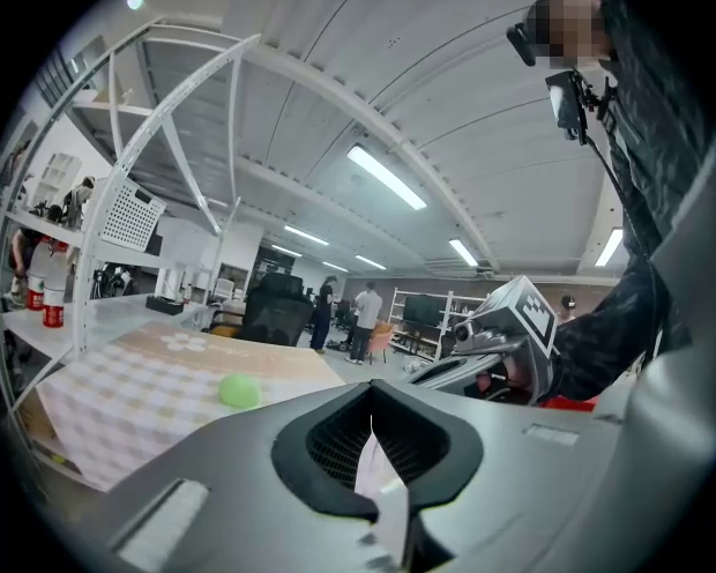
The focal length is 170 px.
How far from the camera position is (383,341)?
3518mm

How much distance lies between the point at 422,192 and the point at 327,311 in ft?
8.596

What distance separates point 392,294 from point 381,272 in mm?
794

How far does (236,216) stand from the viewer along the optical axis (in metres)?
4.586

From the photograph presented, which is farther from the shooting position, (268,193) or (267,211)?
(267,211)

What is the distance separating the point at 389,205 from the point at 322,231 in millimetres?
2410

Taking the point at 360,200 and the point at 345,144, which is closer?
the point at 345,144

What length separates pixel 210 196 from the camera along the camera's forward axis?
160.6 centimetres

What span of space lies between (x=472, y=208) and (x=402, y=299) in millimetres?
3340

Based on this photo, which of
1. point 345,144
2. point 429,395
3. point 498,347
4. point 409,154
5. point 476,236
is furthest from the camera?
point 476,236

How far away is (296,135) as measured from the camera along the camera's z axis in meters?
1.746

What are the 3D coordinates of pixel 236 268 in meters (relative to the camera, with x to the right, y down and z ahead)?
(-3.815, -0.568, 4.823)

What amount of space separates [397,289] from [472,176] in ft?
12.953

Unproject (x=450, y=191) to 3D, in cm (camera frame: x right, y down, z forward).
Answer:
(125.1, -129.7, 201.7)

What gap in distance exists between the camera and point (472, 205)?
2.147 metres

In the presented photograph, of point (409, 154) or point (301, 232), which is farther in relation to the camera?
point (301, 232)

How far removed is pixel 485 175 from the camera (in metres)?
1.571

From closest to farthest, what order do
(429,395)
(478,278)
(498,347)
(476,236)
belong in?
1. (429,395)
2. (498,347)
3. (476,236)
4. (478,278)

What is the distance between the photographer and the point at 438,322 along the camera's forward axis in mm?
4192

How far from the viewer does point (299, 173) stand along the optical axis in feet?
8.298

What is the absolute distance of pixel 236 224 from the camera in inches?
183.79

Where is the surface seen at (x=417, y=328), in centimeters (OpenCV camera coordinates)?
(165.1, 117.5, 461.1)

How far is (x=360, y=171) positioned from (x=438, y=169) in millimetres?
1058
